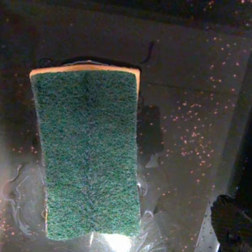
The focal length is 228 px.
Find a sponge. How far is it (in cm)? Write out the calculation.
Position in the image: (89, 146)
Opposite edges: (83, 62), (93, 231)
Size in pixels = sqrt((93 - 83)**2 + (231 - 62)**2) = 169 px
Physical size ~ 8.8 cm
Distance = focal length * physical size / size in pixels = 228 * 8.8 / 169 = 11.9 cm
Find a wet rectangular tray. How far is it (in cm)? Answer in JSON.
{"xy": [195, 105], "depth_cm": 13.7}
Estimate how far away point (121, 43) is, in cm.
12.7
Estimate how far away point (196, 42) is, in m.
0.129
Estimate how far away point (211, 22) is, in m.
0.126
